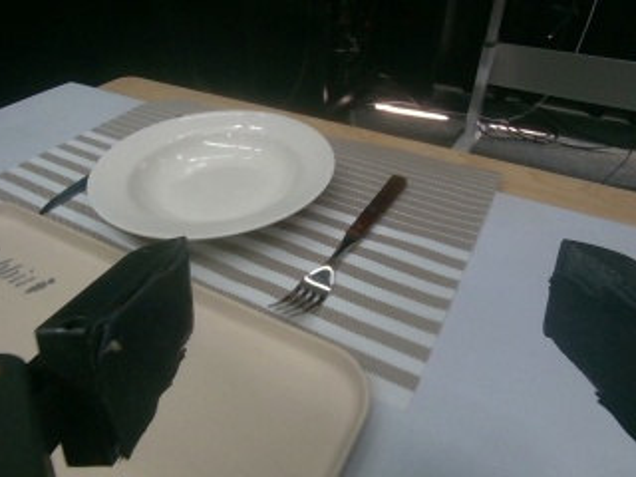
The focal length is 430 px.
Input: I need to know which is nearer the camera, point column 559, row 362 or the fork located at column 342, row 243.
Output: Point column 559, row 362
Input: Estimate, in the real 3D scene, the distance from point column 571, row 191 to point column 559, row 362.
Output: 24.2 centimeters
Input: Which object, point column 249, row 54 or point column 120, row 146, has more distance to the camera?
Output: Point column 249, row 54
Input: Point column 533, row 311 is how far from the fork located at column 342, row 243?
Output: 14.7 centimeters
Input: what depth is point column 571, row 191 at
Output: 44.0 centimeters
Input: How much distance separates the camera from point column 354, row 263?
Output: 33.5 centimeters
